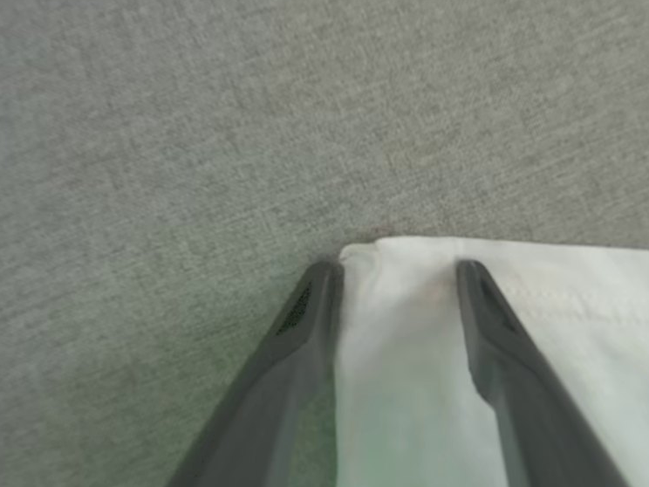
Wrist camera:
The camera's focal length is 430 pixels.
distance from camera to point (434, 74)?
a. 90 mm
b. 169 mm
a
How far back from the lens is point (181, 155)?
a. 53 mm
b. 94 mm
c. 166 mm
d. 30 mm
b
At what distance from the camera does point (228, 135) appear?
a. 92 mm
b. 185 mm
a
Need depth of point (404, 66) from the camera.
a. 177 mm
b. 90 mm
b
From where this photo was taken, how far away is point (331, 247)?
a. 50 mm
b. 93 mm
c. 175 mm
b
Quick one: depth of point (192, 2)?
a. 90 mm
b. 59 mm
a
